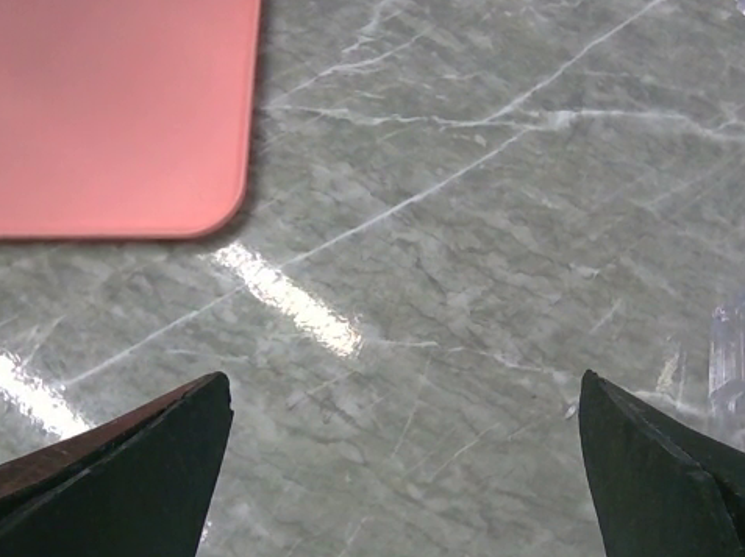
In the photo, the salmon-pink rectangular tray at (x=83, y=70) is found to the left of the gripper.
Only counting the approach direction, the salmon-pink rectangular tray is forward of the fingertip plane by 28.7 cm.
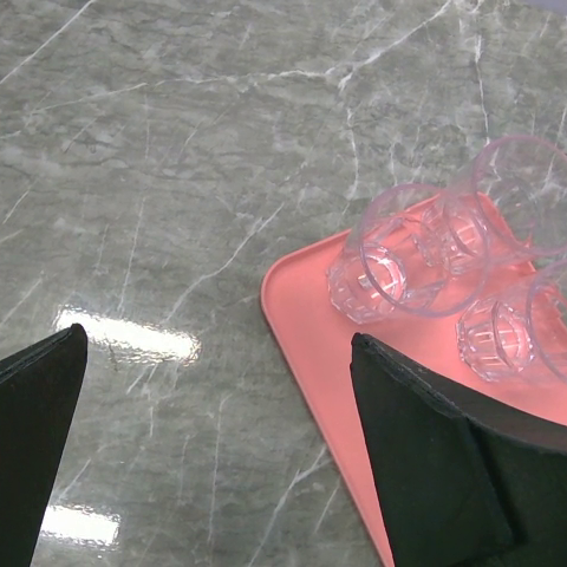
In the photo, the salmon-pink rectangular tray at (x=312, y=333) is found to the right of the gripper.
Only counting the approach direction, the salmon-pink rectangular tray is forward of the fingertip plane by 11.3 cm.
